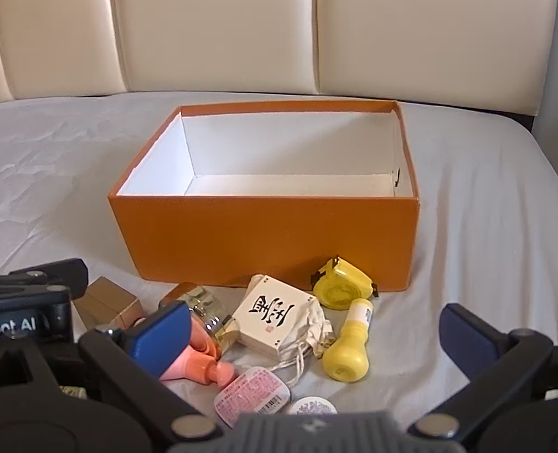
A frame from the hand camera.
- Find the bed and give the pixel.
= (x=489, y=223)
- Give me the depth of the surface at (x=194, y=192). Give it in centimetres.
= 56.1
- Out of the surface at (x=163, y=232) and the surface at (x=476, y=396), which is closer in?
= surface at (x=476, y=396)
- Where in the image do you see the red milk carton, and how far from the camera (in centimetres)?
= not found
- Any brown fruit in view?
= nope
